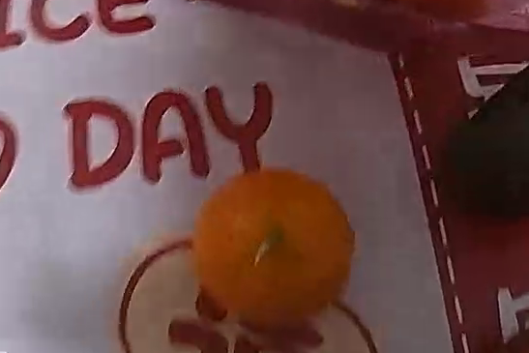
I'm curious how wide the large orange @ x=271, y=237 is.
About 4 cm across.
